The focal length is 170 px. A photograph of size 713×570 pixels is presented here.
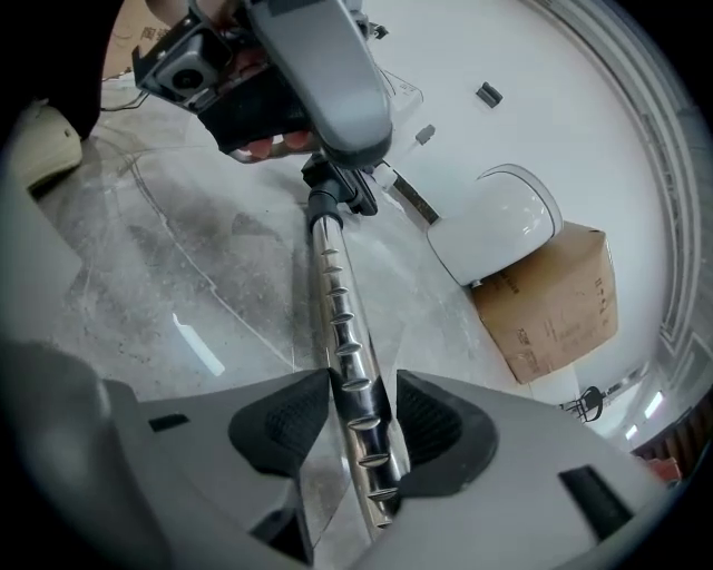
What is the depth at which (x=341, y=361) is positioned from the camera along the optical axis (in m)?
0.107

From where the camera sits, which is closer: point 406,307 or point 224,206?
point 224,206

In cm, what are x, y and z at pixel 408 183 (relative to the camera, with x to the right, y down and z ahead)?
(38.9, -81.5, 118.9)

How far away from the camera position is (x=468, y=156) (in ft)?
3.041

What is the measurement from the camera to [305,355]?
0.397ft

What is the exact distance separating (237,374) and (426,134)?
40.64 inches

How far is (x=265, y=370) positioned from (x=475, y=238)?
73.5 cm

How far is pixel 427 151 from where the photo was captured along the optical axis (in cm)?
102.9

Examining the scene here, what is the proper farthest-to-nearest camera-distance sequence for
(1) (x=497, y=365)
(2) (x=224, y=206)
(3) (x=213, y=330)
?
(1) (x=497, y=365)
(2) (x=224, y=206)
(3) (x=213, y=330)

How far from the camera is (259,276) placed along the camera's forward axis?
12.9cm

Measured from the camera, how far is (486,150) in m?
0.851

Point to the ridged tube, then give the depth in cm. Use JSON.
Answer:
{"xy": [348, 357], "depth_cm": 10.7}

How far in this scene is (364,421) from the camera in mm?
90

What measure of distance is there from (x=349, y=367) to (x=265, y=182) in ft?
0.857

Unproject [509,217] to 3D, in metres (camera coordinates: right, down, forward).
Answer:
(0.528, -0.239, 0.450)

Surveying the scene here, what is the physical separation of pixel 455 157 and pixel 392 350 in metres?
1.456

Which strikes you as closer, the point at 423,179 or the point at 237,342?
the point at 237,342

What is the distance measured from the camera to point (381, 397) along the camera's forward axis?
0.325 feet
